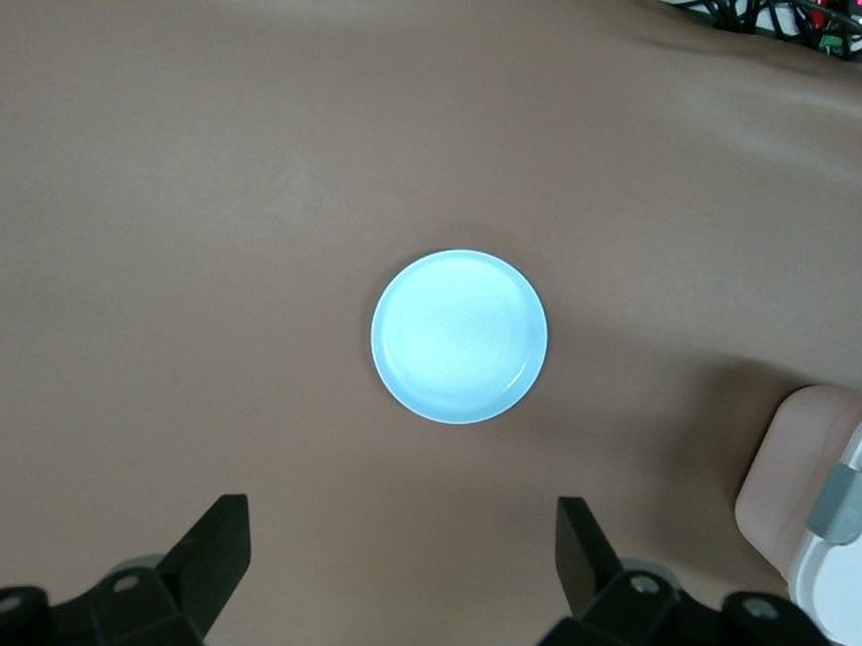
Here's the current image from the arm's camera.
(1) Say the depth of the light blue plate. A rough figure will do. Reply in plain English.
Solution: The light blue plate sits about 57 cm away.
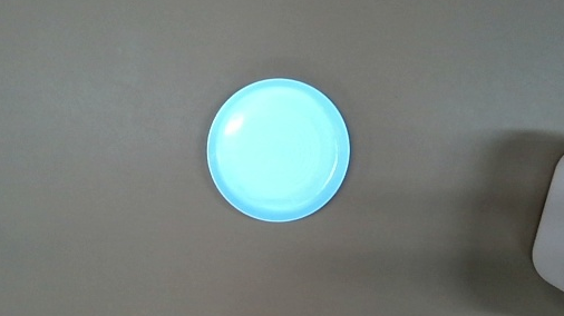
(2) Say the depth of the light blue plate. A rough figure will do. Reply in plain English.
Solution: The light blue plate sits about 58 cm away.
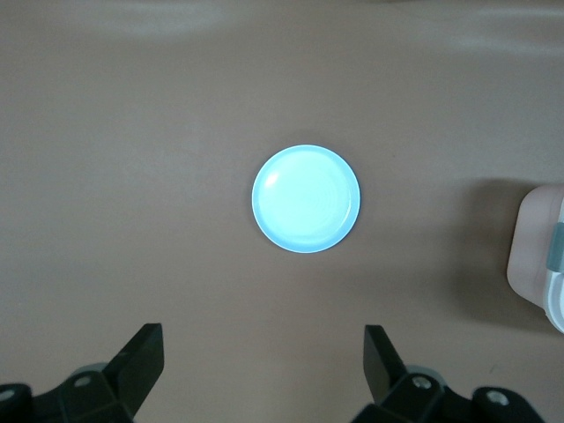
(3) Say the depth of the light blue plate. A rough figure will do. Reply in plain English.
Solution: The light blue plate sits about 60 cm away.
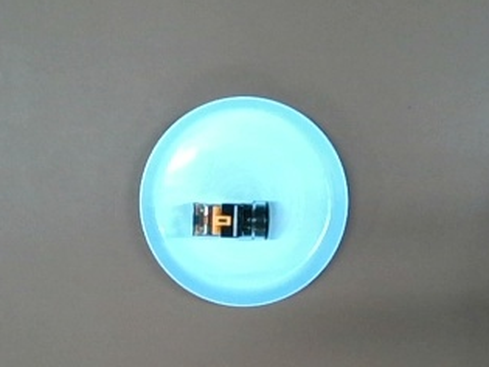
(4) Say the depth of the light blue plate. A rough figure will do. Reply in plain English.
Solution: The light blue plate sits about 54 cm away.
